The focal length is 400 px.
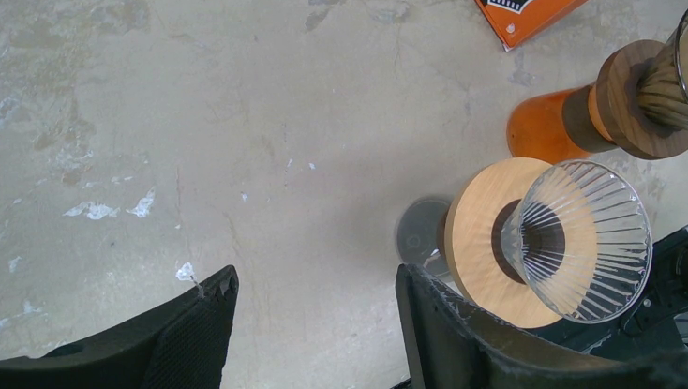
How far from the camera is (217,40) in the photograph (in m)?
0.390

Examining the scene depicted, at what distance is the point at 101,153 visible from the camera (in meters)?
0.353

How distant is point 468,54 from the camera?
1.497 feet

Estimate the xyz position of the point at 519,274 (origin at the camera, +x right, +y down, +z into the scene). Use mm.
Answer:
(114, 52, 257)

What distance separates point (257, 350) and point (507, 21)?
0.431 metres

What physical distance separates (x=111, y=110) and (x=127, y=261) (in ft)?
0.444

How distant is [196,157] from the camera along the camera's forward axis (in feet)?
1.219

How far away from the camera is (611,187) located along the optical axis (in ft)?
0.829

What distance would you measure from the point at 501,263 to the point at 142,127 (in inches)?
12.65

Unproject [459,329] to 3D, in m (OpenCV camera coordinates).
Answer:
(0.026, 0.030, 0.088)

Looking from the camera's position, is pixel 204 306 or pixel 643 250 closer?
pixel 204 306

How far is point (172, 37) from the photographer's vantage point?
0.380m

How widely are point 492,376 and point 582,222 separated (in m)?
0.259

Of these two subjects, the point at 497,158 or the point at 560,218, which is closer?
the point at 560,218

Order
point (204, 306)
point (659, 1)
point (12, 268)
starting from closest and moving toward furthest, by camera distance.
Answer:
point (204, 306)
point (12, 268)
point (659, 1)

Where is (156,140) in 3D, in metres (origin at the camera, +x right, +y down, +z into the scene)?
(-0.170, -0.049, 0.365)

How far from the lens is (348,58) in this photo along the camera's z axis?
420 millimetres

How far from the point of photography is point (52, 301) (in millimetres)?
329

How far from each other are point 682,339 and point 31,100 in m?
0.731

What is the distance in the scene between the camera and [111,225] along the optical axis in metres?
0.347

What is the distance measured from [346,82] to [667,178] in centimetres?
43.0

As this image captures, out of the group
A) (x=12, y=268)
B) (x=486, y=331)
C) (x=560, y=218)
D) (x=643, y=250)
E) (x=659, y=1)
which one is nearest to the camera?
(x=486, y=331)

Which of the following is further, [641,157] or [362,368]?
[362,368]
